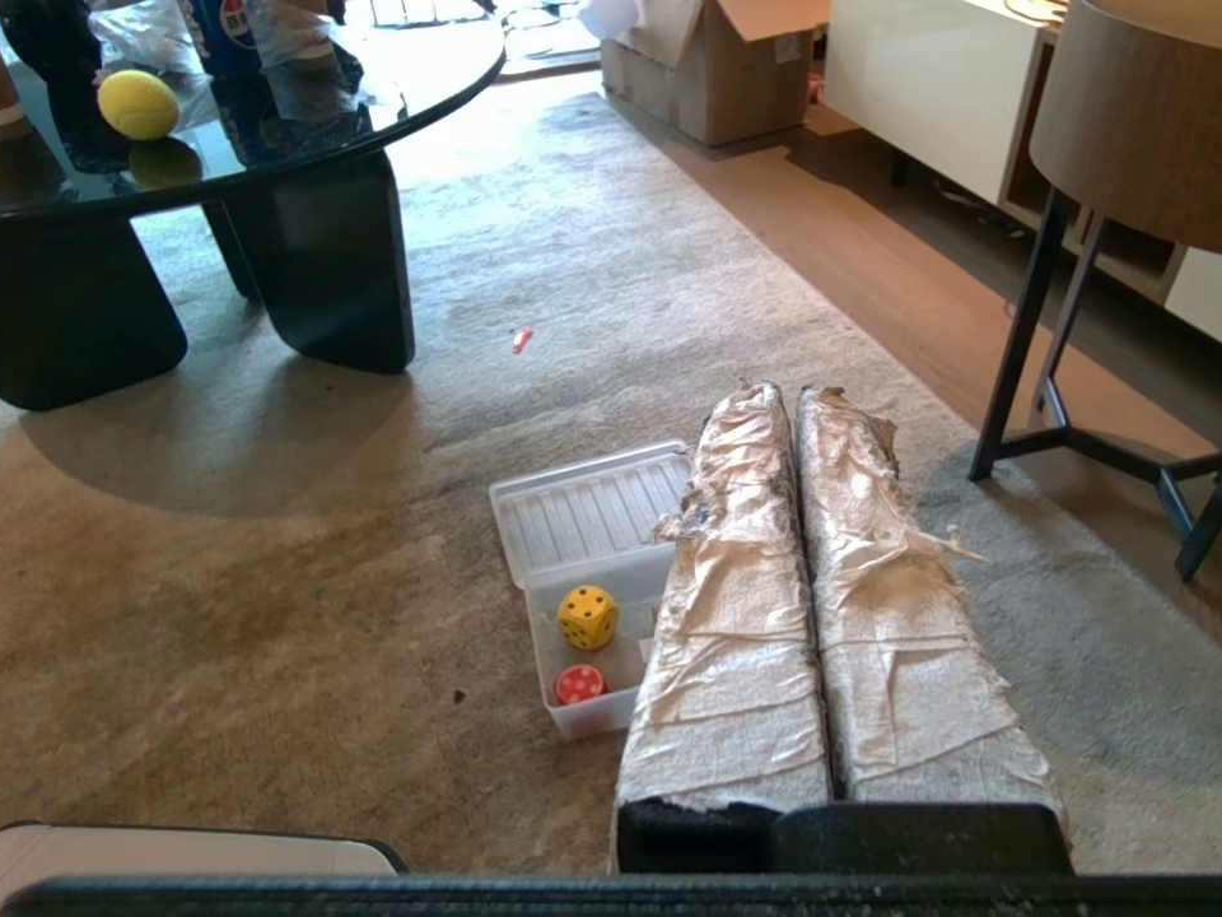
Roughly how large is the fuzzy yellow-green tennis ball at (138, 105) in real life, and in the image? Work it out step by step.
Actual span ~ 6.5 cm
Opposite edges: (138, 71), (138, 139)
Span in the image = 139 - 71 = 68 px
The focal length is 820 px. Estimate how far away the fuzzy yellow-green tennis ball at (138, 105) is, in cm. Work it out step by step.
Distance from the camera = focal length * actual span / span in the image = 820 * 6.5 / 68 = 78.4 cm
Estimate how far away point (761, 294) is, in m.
1.469
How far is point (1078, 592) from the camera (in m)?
0.983
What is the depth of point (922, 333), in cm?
139.1
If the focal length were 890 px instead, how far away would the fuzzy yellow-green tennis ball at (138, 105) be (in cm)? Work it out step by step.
Distance from the camera = focal length * actual span / span in the image = 890 * 6.5 / 68 = 85.1 cm
